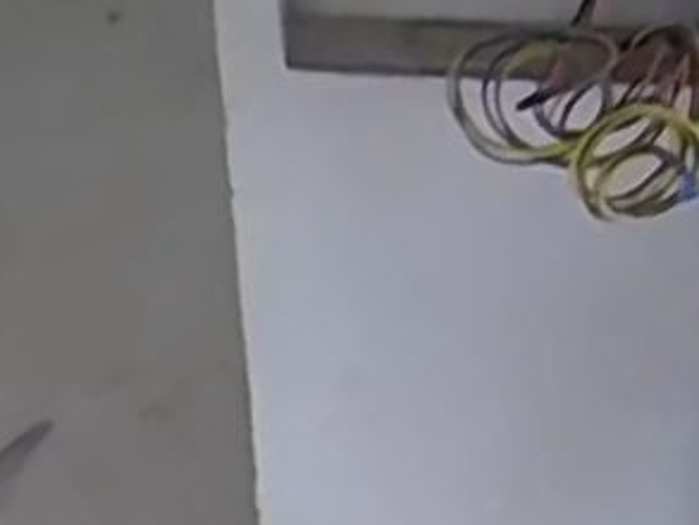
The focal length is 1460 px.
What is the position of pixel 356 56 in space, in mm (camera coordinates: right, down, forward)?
(6, -177, 1266)

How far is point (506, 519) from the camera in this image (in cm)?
153.6

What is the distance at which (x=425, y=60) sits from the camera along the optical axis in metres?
1.241

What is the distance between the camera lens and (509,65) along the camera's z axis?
3.750ft

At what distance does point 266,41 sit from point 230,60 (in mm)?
52

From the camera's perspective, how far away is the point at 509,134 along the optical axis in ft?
3.596

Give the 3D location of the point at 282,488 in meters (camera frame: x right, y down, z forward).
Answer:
(-0.072, 0.243, 1.568)

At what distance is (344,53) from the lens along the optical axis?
1.274 meters

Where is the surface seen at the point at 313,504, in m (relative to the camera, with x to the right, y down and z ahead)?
(-0.039, 0.260, 1.562)

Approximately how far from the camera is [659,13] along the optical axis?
1200 millimetres

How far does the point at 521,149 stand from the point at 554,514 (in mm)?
555

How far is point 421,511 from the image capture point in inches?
61.06

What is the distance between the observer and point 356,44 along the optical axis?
126.1cm

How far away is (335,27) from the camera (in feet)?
4.152
